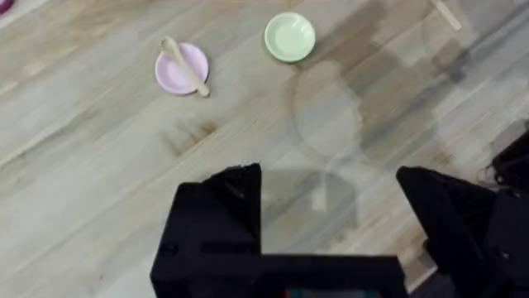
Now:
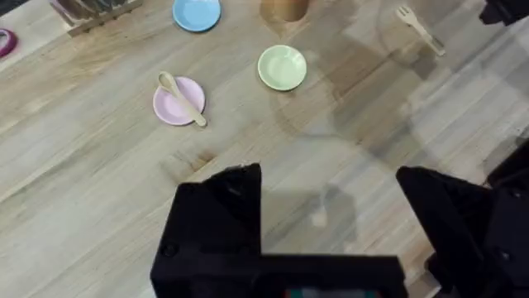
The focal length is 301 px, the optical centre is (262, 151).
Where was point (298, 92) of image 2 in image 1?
[305, 64]
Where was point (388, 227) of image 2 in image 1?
[388, 205]
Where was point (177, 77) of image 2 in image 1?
[180, 43]
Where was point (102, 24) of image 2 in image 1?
out of view
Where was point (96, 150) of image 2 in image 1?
[96, 117]
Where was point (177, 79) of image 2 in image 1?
[180, 45]
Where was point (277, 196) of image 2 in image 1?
[278, 172]
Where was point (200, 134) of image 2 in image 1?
[202, 104]
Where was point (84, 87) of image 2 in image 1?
[84, 51]
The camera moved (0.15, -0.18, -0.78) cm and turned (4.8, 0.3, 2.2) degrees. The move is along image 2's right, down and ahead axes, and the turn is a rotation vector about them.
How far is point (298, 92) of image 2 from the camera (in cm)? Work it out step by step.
Match in image 1: (305, 64)
Lens distortion: small
Without the rotation = (305, 64) rotated by (-4.8, -0.3, -2.2) degrees = (300, 89)
Shift in y = 89 - 92 = -3 px, too small to triangulate
Depth ~ 49.1 cm
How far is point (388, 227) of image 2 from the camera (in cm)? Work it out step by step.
Match in image 1: (388, 205)
Lens distortion: small
Without the rotation = (388, 205) rotated by (-4.8, -0.3, -2.2) degrees = (391, 226)
Shift in x = 391 - 388 = 3 px, too small to triangulate
Depth ~ 45.3 cm
